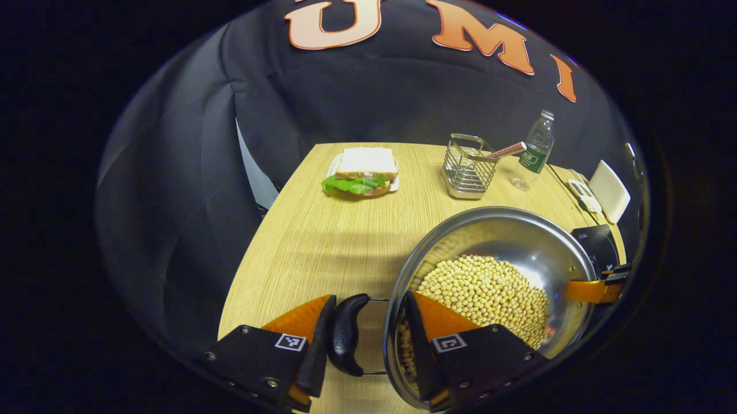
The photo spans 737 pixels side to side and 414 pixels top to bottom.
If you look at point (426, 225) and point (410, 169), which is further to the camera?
point (410, 169)

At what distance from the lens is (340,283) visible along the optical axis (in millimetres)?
194

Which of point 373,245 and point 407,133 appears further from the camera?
point 407,133

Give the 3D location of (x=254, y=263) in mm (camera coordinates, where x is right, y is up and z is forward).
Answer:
(-158, -85, 212)

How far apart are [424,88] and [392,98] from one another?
0.333 feet

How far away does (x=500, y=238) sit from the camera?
0.576 ft

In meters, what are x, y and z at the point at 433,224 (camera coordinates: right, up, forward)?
(0.095, -0.024, 0.256)

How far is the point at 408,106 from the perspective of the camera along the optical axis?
45.8 centimetres

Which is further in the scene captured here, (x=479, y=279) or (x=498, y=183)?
(x=498, y=183)

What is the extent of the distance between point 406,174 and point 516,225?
0.792 ft

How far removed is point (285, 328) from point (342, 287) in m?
0.116

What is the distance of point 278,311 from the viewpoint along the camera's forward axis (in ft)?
0.532

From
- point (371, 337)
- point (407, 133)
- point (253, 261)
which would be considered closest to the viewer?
point (371, 337)

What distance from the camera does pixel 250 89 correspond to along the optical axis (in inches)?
15.33

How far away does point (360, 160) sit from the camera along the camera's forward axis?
0.322m

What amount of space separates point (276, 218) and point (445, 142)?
54.8cm

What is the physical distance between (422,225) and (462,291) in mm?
126

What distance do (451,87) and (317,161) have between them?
0.451 m

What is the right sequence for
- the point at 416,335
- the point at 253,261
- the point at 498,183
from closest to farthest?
1. the point at 416,335
2. the point at 253,261
3. the point at 498,183

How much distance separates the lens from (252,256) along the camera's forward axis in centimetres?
22.0

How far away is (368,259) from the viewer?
0.716 ft

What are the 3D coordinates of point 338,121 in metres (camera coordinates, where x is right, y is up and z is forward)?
(-0.096, 0.332, 0.536)

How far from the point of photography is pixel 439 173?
1.181 ft
